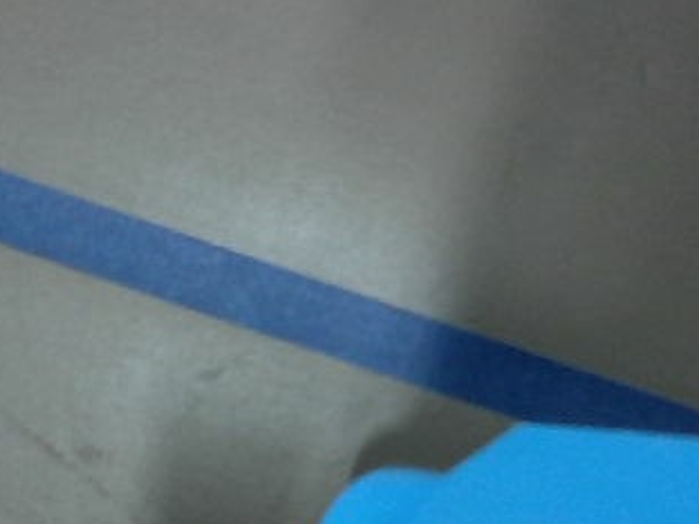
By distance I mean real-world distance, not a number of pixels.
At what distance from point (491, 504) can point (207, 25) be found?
7.6 cm

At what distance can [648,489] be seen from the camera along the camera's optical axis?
10.9 cm

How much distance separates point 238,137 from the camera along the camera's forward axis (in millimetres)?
147

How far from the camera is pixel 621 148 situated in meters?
0.14

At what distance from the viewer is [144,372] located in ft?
0.50

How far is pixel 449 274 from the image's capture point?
0.484 feet

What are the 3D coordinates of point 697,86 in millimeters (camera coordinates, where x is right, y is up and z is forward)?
(47, 24, 143)

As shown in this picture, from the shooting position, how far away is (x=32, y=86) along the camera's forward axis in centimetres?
14.8

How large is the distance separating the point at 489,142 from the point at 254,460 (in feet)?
0.19

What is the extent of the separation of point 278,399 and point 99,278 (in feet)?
0.10

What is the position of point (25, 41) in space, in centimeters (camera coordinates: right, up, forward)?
(-4.5, 3.0, 14.8)

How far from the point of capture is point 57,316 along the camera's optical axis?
0.496 ft

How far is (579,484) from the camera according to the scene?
113mm

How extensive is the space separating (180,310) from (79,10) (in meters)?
0.04

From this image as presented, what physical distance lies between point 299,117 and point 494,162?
0.03m

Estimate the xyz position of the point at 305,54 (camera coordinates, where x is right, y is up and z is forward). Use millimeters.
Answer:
(-6, 28, 146)

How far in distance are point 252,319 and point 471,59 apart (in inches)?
1.87

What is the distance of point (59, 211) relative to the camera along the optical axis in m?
0.15
